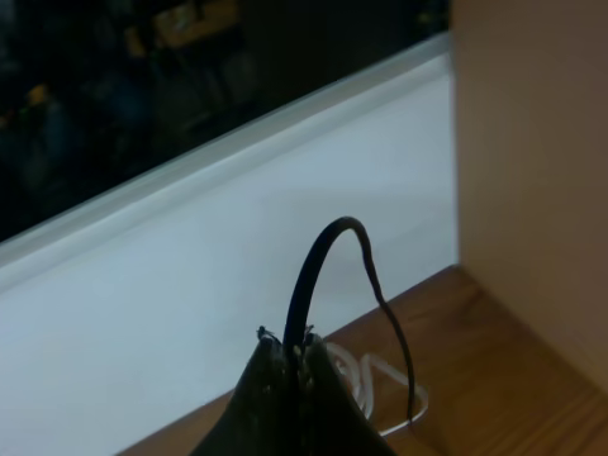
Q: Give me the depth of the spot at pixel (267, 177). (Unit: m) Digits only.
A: 0.475
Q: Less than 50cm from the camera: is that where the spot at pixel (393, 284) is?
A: No.
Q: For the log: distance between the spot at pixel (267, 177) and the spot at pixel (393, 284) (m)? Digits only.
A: 0.328
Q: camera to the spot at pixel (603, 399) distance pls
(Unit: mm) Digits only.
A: 539
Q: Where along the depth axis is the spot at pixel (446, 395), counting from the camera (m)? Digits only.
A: 0.581
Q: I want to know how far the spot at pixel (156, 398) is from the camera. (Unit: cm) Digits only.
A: 59.2
